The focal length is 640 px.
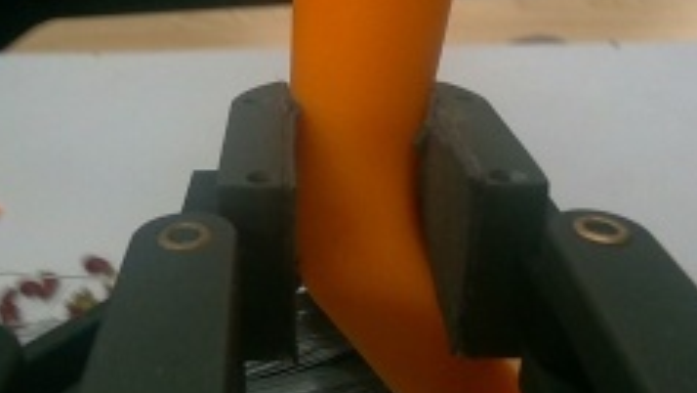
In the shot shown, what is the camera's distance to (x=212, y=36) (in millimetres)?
519

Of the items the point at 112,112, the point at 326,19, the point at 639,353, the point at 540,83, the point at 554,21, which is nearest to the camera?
the point at 639,353

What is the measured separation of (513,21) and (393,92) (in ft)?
1.159

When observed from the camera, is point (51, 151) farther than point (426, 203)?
Yes

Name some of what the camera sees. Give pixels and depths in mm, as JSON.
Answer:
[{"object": "orange handle", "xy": [376, 13], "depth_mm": 84}]

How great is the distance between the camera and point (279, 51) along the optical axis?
441 mm

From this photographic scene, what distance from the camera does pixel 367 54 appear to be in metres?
0.086

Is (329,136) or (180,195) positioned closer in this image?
(329,136)

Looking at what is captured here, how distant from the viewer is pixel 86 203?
1.180ft

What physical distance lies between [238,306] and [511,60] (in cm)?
32.4

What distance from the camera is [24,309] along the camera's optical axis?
30.6 centimetres

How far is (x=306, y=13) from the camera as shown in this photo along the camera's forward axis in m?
0.088

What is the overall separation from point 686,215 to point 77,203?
30.7 cm

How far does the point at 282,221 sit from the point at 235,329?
0.018m

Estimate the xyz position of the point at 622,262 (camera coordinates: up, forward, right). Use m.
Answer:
(-0.007, 0.070, 0.029)

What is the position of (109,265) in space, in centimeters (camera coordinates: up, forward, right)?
(-3.4, 31.5, -12.0)

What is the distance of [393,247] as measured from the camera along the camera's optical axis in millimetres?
98

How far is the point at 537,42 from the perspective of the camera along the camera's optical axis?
1.262 ft
